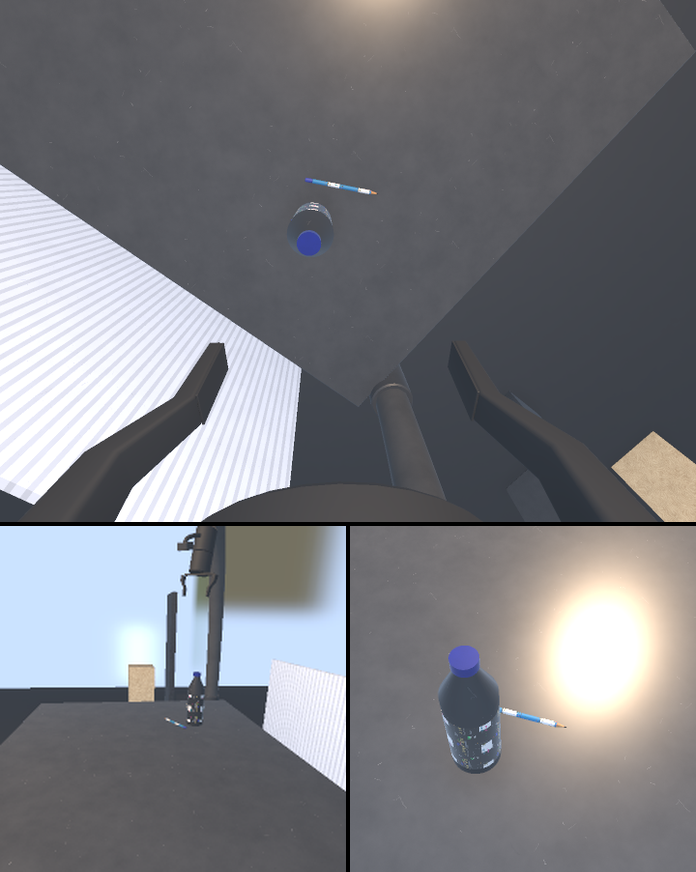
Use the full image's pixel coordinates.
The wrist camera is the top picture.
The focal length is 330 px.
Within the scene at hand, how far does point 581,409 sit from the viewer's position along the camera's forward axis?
1903mm

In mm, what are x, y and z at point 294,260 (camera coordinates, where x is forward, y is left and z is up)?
(625, 101, 1)

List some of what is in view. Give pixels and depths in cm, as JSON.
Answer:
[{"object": "bottle", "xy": [310, 224], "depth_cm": 43.6}, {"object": "pen", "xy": [339, 186], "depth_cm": 58.8}]

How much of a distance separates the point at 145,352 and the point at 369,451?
4.919 feet

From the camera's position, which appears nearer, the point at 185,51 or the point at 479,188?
the point at 185,51

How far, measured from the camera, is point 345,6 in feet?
1.720

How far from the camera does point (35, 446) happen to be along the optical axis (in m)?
0.499

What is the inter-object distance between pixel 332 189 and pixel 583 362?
75.78 inches

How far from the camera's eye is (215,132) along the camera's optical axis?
0.557 meters

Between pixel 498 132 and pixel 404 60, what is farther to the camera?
pixel 498 132

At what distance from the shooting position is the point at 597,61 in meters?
0.575

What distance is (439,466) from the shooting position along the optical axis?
193.0cm

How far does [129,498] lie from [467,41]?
0.923 m

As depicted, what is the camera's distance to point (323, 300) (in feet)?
2.132

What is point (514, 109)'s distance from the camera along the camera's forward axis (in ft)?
1.919

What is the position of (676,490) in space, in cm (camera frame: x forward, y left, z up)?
(175.7, -173.8, -121.1)

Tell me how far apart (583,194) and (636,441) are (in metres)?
1.593
